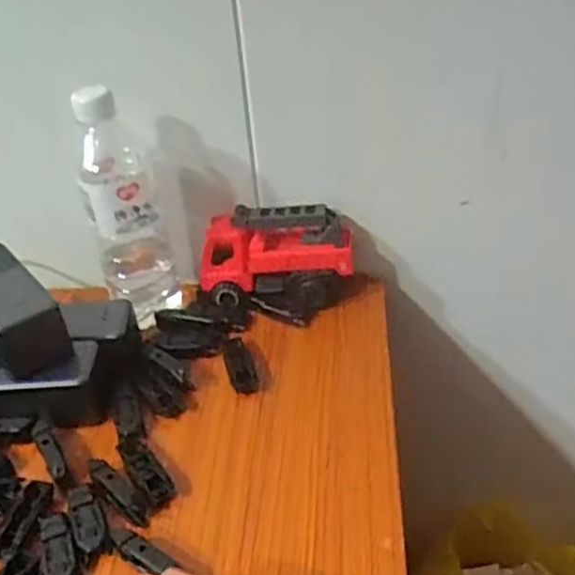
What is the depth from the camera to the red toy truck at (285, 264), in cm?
66.4
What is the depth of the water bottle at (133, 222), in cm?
62.9
